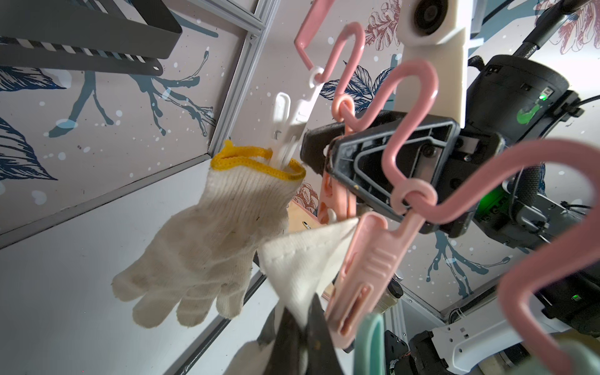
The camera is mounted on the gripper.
Where along the depth axis is the spot at x=491, y=98, counting from the camera? 6.8 inches
Distance of the spot at x=178, y=182 from the lens? 23.1 inches
Which is at a greater distance from the camera, the spot at x=127, y=29 or the spot at x=409, y=324? The spot at x=409, y=324
Which lies at the greater depth: the spot at x=543, y=112 or the spot at x=49, y=103? The spot at x=49, y=103
